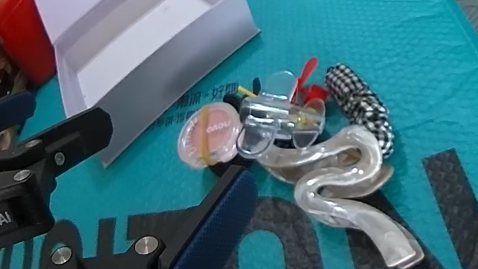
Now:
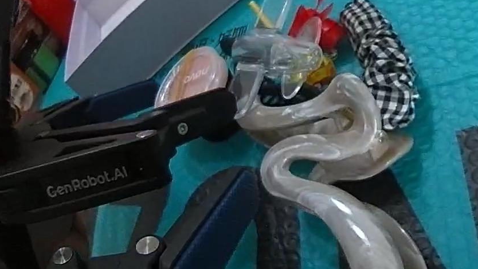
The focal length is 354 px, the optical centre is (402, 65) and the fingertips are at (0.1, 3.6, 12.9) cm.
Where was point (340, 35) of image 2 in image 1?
[326, 93]
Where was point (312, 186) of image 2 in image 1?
[339, 202]
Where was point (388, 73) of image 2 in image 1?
[375, 121]
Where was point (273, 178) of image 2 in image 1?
[308, 200]
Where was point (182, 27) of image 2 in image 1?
[177, 82]
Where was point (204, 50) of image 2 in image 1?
[218, 106]
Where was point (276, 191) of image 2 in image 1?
[313, 209]
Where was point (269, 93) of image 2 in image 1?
[281, 139]
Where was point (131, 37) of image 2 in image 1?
[133, 91]
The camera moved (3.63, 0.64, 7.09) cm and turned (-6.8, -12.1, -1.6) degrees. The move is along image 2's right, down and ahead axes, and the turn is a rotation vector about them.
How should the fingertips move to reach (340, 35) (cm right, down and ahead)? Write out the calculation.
In image 1: (326, 93)
Lens distortion: small
Corrected for the turn = (326, 93) rotated by (6.8, 12.1, 1.6) degrees = (402, 50)
Parallax in x = 402 − 340 = 62 px
Pixels from centre = 402 − 402 = 0 px
Depth = (focal length × move right − pixels from centre × move ahead) ÷ parallax = (354 × 3.63 − 0 × 7.09) ÷ 62 = (1285.02 − 0) ÷ 62 = 1285.02 ÷ 62 = 20.7 cm
Right of the camera = (x − centre x) × depth ÷ focal length = (340 − 402) × 20.7 ÷ 354 = -3.6 cm
Down from the camera = (y − centre y) × depth ÷ focal length = (35 − 65) × 20.7 ÷ 354 = -1.8 cm
From the fingertips = (right, down, depth) − fingertips = (-3.6, -1.8, 20.7) − (0.1, 3.6, 12.9) = (-3.7, -5.4, 7.8) cm
Would closing now pinch that exact spot? no
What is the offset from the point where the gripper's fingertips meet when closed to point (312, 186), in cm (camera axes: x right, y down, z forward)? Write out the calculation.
In image 1: (339, 202)
Lens distortion: significant, but it mostly cancels in the depth
Corrected for the turn = (339, 202) rotated by (6.8, 12.1, 1.6) degrees = (412, 153)
Parallax in x = 412 − 312 = 100 px
Pixels from centre = 412 − 402 = 10 px
Depth = (focal length × move right − pixels from centre × move ahead) ÷ parallax = (354 × 3.63 − 10 × 7.09) ÷ 100 = (1285.02 − 70.9) ÷ 100 = 1214.12 ÷ 100 = 12.1 cm
Right of the camera ≈ -3.3 cm
Down from the camera ≈ 4.4 cm
From the fingertips = (right, down, depth) − fingertips = (-3.3, 4.4, 12.1) − (0.1, 3.6, 12.9) = (-3.4, 0.8, -0.8) cm
Would closing now pinch that exact spot? maybe
